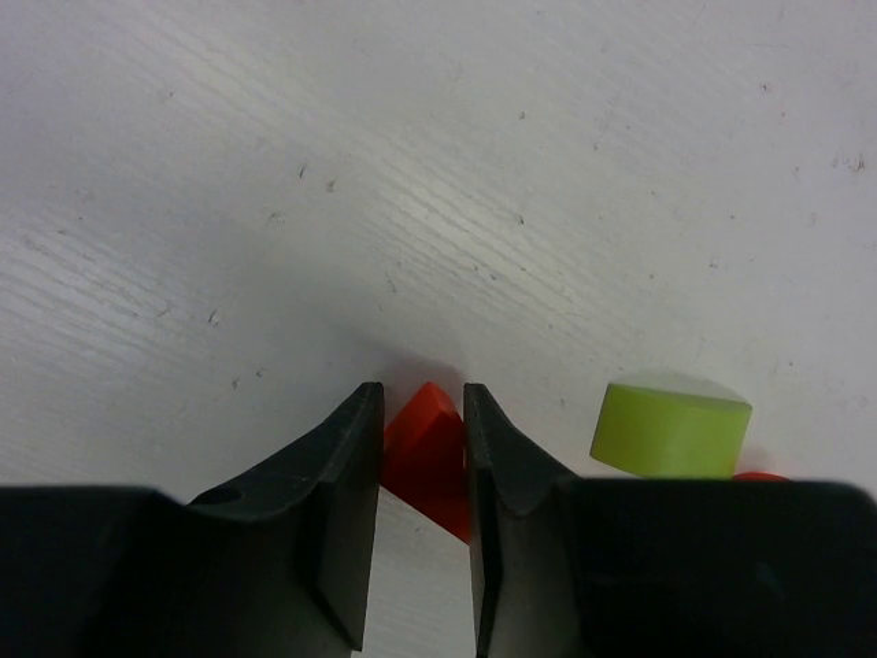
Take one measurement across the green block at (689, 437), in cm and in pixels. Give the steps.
Actual span ≈ 4.6 cm
Edges: (598, 425), (741, 445)
Span in pixels = √((741 - 598)² + (445 - 425)²) = 144 px
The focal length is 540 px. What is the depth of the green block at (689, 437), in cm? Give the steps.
Depth = focal length · actual span / span in pixels = 540 · 4.6 / 144 = 17.2 cm
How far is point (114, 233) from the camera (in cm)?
12.9
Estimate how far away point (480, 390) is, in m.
0.135
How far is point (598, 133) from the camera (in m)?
0.148
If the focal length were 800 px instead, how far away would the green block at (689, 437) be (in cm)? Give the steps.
Depth = focal length · actual span / span in pixels = 800 · 4.6 / 144 = 25.6 cm
